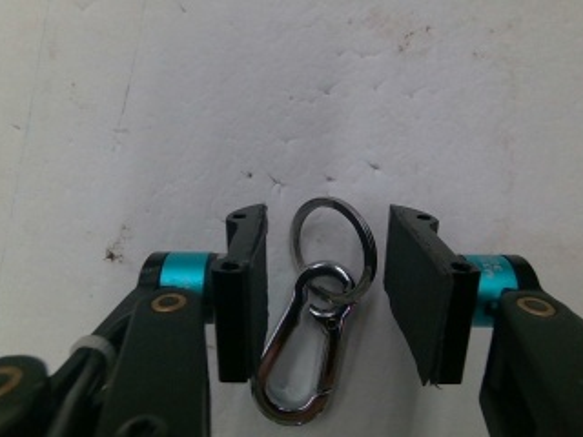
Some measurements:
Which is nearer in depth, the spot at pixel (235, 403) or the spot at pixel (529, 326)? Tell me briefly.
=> The spot at pixel (529, 326) sits closer.
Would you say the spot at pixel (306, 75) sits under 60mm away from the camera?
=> nope
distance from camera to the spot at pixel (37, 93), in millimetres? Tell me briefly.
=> Approximately 135mm.
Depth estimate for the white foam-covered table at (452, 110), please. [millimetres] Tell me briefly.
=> Depth: 120mm.
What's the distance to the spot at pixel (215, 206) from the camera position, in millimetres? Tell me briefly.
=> Estimated at 125mm.
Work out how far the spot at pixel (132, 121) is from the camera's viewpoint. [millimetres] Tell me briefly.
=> Estimated at 130mm.
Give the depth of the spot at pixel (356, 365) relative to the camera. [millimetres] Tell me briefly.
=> Roughly 116mm.
